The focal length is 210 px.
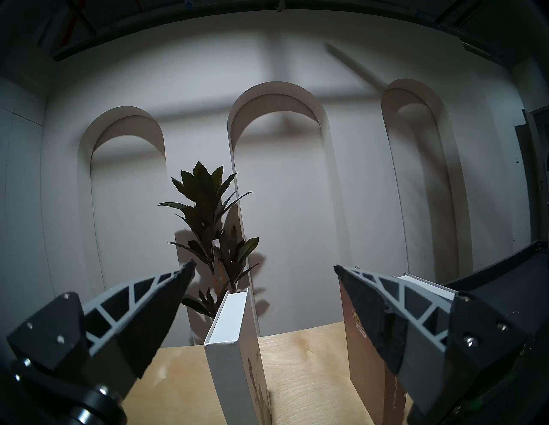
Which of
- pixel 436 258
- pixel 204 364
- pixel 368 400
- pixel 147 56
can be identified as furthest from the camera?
pixel 436 258

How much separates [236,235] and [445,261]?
6.676 feet

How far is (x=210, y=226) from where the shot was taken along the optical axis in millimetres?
1347

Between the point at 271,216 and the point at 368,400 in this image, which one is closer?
the point at 368,400

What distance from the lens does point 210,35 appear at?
5.134 ft

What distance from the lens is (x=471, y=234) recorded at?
5.400 feet

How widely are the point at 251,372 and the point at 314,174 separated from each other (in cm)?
165.7

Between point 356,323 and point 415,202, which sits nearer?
point 356,323

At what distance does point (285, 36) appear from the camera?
1.608 meters

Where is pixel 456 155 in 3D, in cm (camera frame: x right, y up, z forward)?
(177.5, 53.0, 170.0)

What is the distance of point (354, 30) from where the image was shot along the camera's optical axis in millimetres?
1657

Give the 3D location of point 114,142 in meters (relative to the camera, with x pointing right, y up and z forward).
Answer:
(-1.350, 0.596, 1.655)

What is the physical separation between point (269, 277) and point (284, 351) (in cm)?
117.7

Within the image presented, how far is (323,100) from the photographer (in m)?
1.604

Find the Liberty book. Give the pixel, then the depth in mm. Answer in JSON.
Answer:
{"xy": [234, 341], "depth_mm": 219}

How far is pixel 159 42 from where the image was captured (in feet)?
5.029

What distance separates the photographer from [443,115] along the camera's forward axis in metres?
1.745

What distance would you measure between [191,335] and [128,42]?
2.551m
